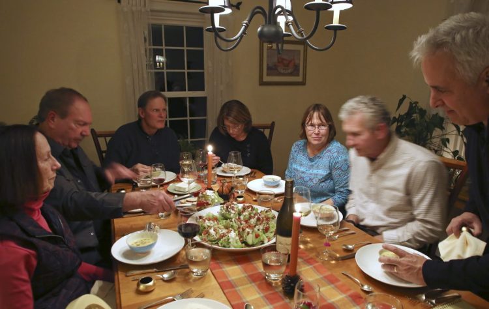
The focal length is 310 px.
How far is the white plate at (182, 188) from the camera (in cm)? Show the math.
Edges: (166, 187), (201, 189)
Real size: about 22.1 cm
Size in pixels = sqrt((201 - 166)^2 + (189 - 187)^2) = 35 px
Depth = focal length * real size / size in pixels = 310 * 22.1 / 35 = 195.7 cm
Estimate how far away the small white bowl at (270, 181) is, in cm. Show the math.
Edges: (262, 180), (281, 180)
Real size: about 12.6 cm
Size in pixels = 281 - 262 = 19 px
Depth = focal length * real size / size in pixels = 310 * 12.6 / 19 = 205.6 cm
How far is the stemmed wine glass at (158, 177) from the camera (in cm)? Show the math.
Edges: (158, 163), (158, 187)
Real size: about 15.3 cm
Size in pixels = 187 - 163 = 24 px
Depth = focal length * real size / size in pixels = 310 * 15.3 / 24 = 197.6 cm
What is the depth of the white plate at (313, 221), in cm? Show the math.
Edges: (301, 217), (343, 217)
Real size: about 19.8 cm
Size in pixels = 343 - 301 = 42 px
Depth = focal length * real size / size in pixels = 310 * 19.8 / 42 = 146.1 cm
